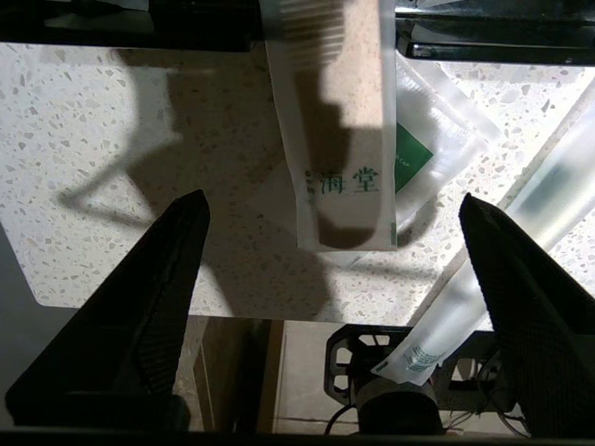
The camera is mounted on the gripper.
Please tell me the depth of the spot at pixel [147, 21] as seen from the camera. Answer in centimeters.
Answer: ~12.0 centimetres
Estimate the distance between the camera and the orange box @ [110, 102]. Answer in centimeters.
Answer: Can't see any orange box
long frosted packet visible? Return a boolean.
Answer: True
